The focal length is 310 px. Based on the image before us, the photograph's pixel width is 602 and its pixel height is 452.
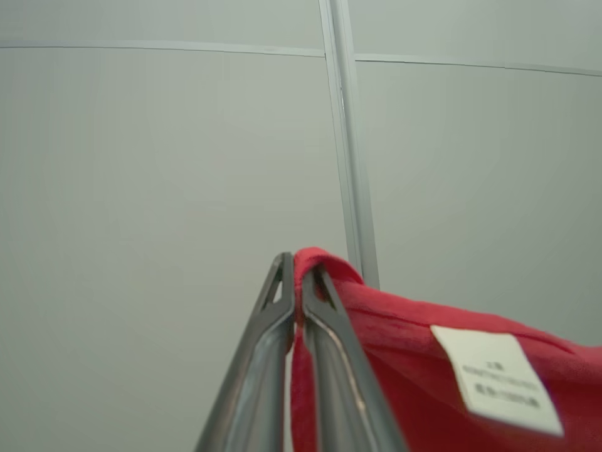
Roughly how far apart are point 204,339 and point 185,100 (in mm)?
491

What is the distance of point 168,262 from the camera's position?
1.973 ft

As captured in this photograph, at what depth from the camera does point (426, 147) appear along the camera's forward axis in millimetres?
784

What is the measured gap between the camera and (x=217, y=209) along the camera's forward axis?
63.9 centimetres

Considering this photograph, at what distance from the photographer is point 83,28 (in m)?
0.599

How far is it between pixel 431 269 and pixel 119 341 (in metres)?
0.702

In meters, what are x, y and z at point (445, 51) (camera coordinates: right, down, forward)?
(0.376, -0.453, 0.799)

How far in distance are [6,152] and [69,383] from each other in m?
0.436

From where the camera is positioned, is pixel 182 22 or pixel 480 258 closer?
pixel 182 22

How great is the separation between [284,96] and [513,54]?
67.9 centimetres

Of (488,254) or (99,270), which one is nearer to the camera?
(99,270)

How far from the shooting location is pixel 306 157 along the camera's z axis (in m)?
0.704

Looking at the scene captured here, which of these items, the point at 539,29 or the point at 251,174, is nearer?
the point at 251,174

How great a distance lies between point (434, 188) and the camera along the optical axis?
0.778 m

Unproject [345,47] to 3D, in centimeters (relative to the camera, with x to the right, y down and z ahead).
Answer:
(10.4, -42.0, 73.3)

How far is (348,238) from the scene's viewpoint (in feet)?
2.332

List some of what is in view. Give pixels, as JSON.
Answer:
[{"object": "garment", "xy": [405, 352]}, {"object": "white care label", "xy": [495, 376]}]

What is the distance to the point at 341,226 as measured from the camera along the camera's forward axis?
2.326 ft
